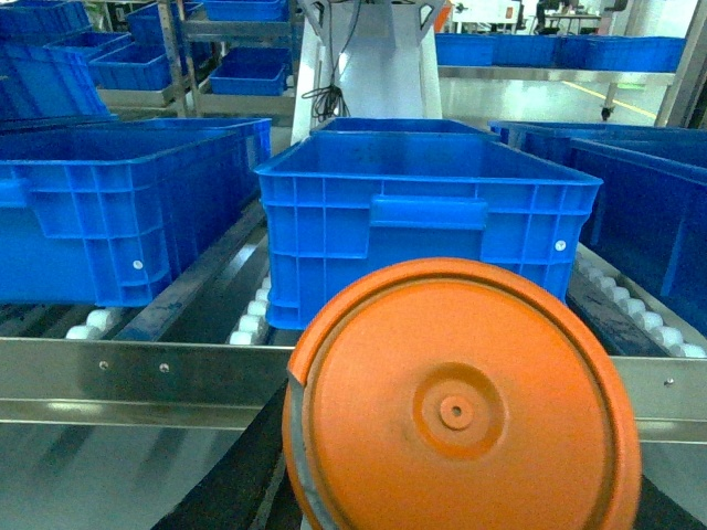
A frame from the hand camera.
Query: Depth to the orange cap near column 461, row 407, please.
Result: approximately 63 mm
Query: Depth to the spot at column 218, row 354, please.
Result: approximately 388 mm
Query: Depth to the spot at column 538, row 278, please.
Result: approximately 440 mm
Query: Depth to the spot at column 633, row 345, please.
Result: approximately 433 mm
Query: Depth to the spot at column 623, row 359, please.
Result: approximately 383 mm
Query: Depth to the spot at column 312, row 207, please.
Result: approximately 407 mm
